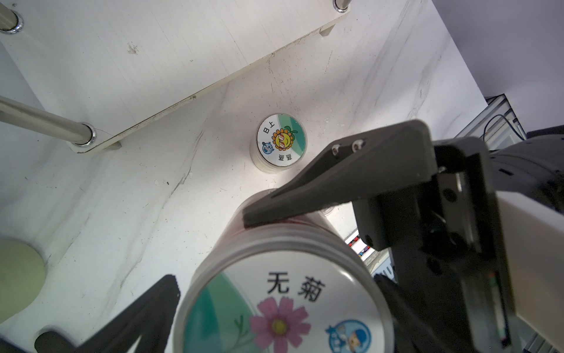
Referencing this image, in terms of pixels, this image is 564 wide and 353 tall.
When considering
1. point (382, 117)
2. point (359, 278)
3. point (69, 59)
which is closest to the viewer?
point (359, 278)

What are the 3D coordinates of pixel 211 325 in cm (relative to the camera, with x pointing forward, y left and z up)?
(6.7, 2.2, -4.8)

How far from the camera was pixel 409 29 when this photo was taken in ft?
1.580

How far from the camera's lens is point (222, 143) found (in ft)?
1.199

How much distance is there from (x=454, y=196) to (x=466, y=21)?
0.679 meters

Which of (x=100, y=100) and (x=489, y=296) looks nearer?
(x=489, y=296)

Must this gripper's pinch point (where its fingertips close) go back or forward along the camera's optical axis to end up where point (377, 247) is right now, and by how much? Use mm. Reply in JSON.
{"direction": "forward", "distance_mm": 30}

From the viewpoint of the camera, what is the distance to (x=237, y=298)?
0.222 feet

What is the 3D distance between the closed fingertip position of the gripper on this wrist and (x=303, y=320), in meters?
0.027

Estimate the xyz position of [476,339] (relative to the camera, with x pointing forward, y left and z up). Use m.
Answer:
(0.081, -0.082, -0.064)

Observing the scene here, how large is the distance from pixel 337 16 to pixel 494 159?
360 mm

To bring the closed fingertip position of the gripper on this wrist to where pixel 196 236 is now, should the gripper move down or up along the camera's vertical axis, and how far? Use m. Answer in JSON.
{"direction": "down", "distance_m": 0.052}

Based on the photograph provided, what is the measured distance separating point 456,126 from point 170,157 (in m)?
0.660

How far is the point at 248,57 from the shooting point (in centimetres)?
32.1

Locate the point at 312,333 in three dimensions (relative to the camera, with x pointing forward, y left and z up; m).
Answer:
(0.071, -0.012, -0.053)

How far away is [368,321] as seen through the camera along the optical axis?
7.2cm

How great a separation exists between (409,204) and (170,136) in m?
0.361

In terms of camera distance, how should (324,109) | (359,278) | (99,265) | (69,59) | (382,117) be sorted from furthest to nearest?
(382,117), (324,109), (99,265), (69,59), (359,278)

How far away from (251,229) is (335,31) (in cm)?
49.1

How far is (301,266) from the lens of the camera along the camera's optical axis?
0.069 metres

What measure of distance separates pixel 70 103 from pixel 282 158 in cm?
29.0

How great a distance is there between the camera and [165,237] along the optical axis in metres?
0.335

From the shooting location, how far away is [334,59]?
43.0 centimetres

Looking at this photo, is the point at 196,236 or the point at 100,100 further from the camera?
the point at 196,236

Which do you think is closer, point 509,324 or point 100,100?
point 509,324

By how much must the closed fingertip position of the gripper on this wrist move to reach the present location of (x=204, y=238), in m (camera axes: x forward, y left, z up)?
(0.253, 0.129, -0.055)

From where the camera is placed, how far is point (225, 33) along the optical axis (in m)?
0.314
